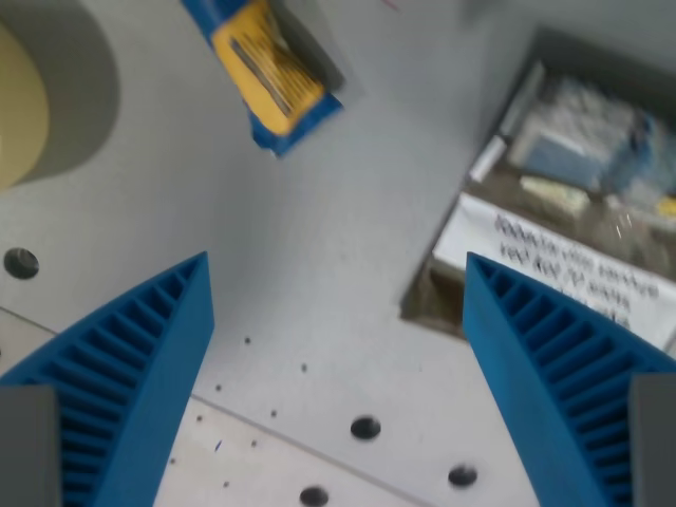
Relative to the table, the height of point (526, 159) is 20 millimeters.
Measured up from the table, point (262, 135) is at 23 millimeters.
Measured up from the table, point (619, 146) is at 30 millimeters.
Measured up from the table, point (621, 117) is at 29 millimeters.
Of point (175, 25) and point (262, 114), point (262, 114) is higher.
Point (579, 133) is 27 millimeters above the table.
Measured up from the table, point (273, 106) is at 30 millimeters.
